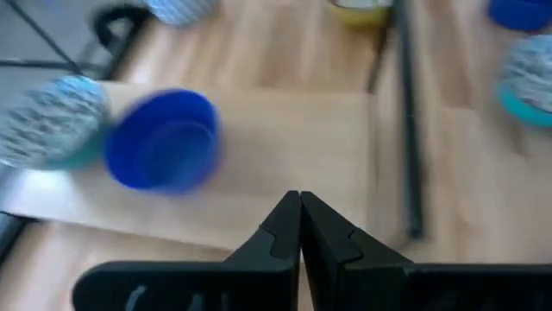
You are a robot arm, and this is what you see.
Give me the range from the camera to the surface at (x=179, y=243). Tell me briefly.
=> Roughly 29.9 centimetres from the viewpoint.
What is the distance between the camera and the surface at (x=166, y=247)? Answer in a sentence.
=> The surface at (x=166, y=247) sits about 31.2 centimetres away.
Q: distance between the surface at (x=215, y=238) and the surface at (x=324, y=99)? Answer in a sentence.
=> It's about 21.1 centimetres.
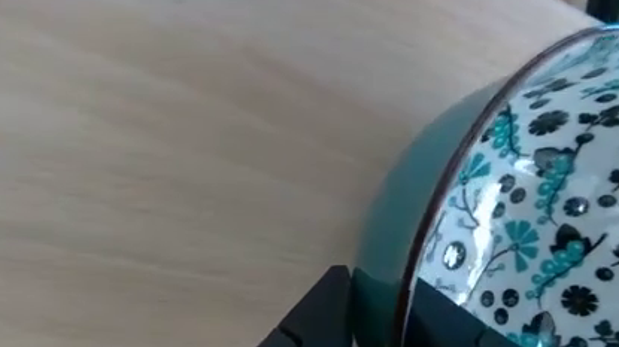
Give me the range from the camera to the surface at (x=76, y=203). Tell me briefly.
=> Roughly 11.7 centimetres from the viewpoint.
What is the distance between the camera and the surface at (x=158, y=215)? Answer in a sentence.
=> The surface at (x=158, y=215) sits about 12.4 centimetres away.
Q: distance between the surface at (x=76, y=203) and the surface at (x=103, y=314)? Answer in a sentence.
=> It's about 2.9 centimetres.
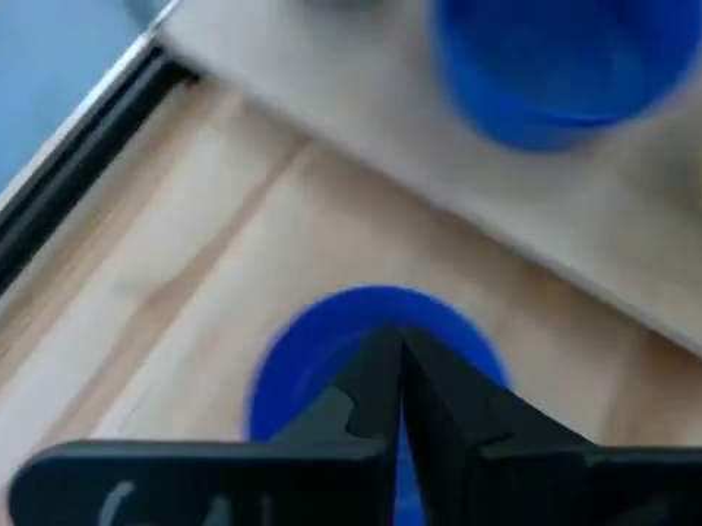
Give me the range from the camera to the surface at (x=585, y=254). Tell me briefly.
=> Roughly 23.6 centimetres from the viewpoint.
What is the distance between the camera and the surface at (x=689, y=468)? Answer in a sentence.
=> The surface at (x=689, y=468) sits about 3.5 centimetres away.
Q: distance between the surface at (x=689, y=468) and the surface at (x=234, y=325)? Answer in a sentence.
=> It's about 25.7 centimetres.
